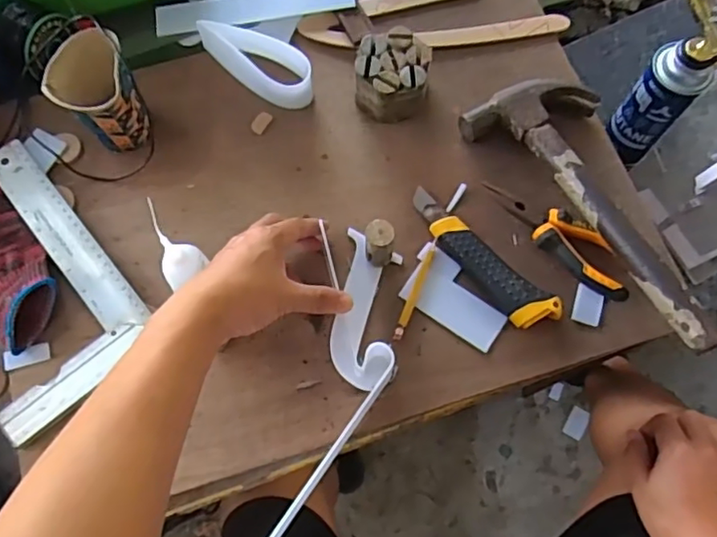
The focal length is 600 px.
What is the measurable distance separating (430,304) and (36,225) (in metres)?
0.372

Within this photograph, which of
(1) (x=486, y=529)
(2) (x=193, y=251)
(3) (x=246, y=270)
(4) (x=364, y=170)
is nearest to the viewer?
(3) (x=246, y=270)

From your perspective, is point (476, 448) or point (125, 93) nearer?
point (125, 93)

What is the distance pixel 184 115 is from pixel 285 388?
0.298 meters

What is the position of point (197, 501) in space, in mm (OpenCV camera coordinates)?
(-138, 199, 507)

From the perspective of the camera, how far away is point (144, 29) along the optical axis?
25.05 inches

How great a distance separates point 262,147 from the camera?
600 mm

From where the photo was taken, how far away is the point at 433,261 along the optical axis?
21.64 inches

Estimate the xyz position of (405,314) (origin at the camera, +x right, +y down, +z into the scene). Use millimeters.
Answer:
(41, 41, 535)

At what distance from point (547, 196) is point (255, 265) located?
285 millimetres

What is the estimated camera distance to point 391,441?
1.236m

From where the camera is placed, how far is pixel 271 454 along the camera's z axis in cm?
49.4

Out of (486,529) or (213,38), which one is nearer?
(213,38)

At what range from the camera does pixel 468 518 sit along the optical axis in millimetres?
1191

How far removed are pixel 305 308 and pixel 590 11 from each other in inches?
48.95

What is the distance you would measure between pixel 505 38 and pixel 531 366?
0.342 m

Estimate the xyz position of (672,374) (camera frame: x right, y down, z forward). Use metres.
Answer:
(0.650, 0.220, 1.256)

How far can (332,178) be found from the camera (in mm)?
583

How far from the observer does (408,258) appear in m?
0.558

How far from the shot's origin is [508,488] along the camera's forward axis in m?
1.213

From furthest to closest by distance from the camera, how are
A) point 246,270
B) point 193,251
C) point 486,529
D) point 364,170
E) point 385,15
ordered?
point 486,529
point 385,15
point 364,170
point 193,251
point 246,270

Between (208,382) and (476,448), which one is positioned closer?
(208,382)

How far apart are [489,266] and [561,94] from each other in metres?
0.188
